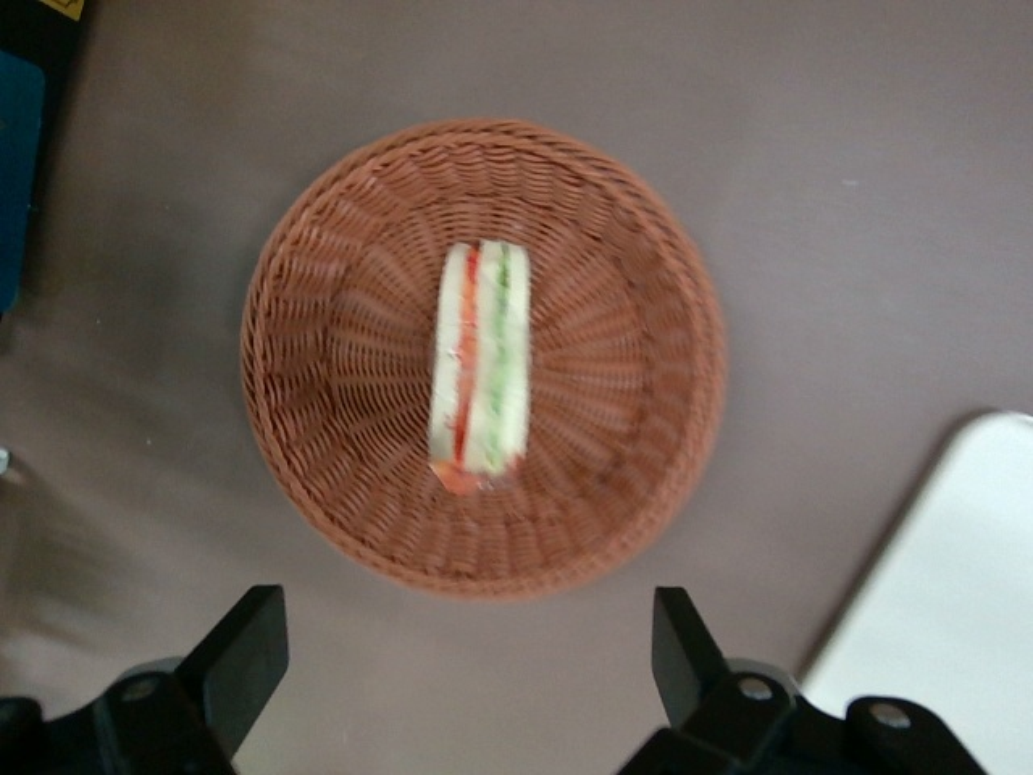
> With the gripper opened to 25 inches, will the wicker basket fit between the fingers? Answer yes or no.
yes
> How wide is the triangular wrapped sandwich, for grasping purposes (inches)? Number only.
2.0
